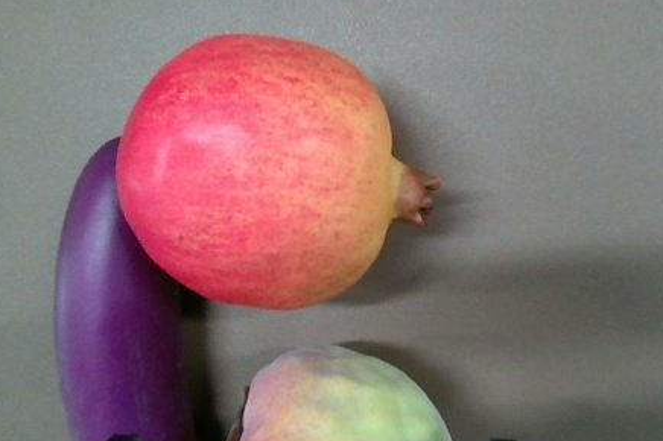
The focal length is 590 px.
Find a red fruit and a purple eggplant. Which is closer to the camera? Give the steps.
Red fruit: at (262, 168), depth ~ 13.8 cm
Purple eggplant: at (119, 327), depth ~ 18.0 cm
Compare the depths: 13.8 < 18.0
Answer: red fruit
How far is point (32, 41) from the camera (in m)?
0.219
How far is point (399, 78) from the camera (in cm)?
19.8
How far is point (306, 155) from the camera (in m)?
0.138
